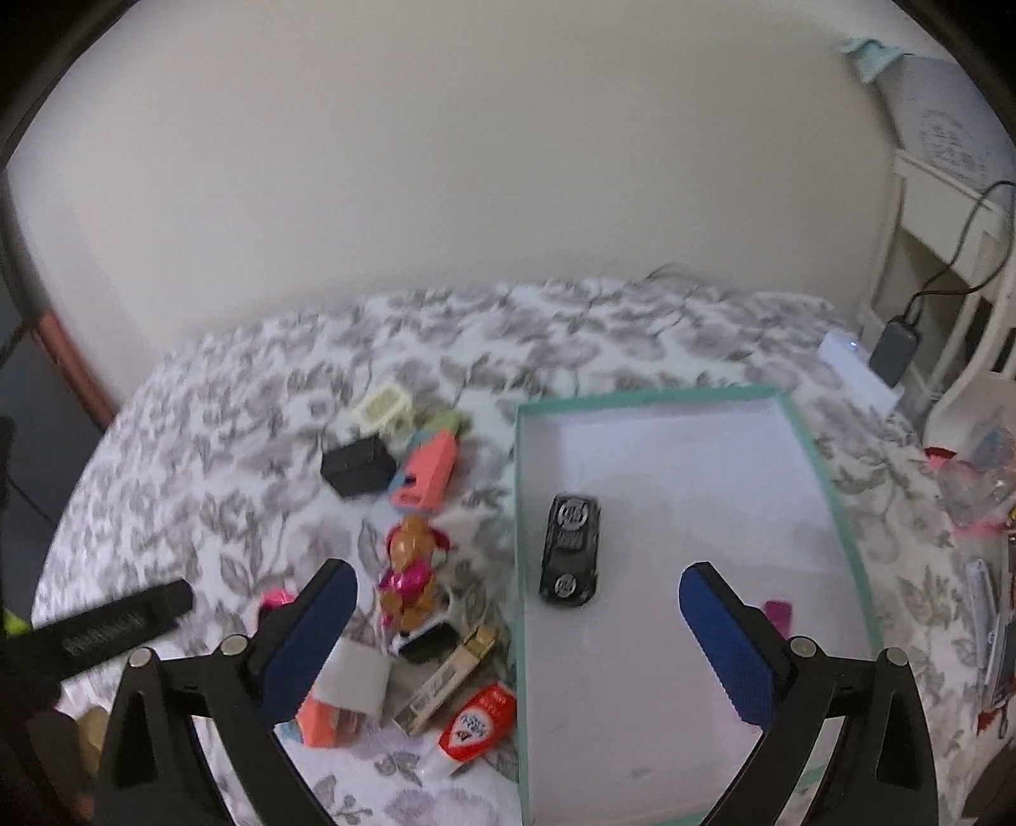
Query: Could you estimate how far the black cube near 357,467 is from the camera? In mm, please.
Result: Close to 274mm.
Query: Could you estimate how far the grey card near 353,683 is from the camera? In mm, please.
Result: Close to 178mm.
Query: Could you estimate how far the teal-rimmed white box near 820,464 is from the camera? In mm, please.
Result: Close to 230mm.
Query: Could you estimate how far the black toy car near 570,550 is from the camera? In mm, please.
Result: Close to 223mm.
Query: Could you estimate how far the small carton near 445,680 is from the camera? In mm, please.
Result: Close to 190mm.
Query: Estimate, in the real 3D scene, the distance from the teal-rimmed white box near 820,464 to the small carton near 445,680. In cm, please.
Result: Close to 29.8cm.
